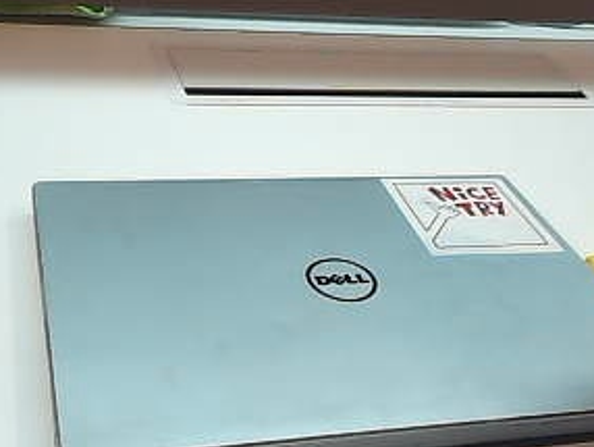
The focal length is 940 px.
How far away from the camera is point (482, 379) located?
47.6cm

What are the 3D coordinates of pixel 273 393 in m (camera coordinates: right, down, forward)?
(-0.011, 0.079, 0.442)

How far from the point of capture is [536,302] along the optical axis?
53.8 centimetres

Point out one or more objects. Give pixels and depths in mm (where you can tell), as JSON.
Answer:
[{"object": "white sticker", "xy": [472, 208], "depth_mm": 618}, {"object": "flat cable hatch", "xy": [379, 71]}]

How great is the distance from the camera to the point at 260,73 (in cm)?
80.0

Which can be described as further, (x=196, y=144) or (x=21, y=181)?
(x=196, y=144)

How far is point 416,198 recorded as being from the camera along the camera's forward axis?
61.8 cm

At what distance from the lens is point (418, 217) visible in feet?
1.959

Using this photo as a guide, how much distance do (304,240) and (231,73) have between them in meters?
0.278

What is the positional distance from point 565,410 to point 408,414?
0.081 m

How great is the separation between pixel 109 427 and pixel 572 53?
0.703m

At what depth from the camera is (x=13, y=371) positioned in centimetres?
45.9

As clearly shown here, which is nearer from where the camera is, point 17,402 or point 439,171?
point 17,402

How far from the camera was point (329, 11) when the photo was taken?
2.877 feet

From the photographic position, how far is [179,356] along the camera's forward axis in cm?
45.4

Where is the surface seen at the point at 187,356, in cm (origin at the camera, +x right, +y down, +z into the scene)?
(-5.3, 6.4, 45.5)

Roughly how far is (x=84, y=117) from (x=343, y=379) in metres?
0.325

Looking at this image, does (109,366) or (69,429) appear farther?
(109,366)
